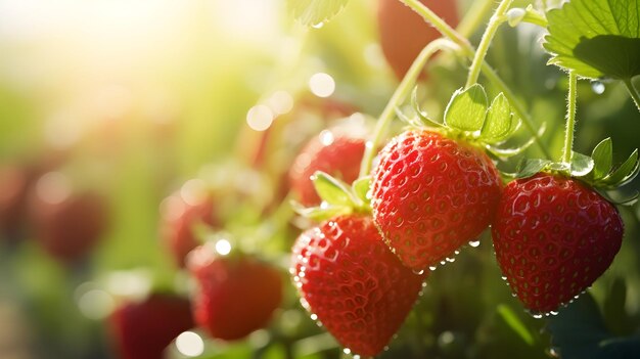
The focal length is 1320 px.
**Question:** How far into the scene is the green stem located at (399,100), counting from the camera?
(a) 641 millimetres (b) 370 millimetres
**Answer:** b

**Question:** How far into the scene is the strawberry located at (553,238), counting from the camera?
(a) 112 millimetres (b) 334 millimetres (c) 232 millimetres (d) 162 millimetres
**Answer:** b

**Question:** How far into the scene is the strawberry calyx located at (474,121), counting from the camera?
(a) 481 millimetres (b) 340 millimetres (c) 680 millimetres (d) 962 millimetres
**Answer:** b

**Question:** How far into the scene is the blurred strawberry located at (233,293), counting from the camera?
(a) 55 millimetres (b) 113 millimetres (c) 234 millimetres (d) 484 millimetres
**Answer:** d

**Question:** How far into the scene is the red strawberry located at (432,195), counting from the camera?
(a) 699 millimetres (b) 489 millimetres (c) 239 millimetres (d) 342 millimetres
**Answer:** d

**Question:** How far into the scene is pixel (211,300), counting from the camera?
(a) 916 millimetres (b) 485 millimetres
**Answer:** b

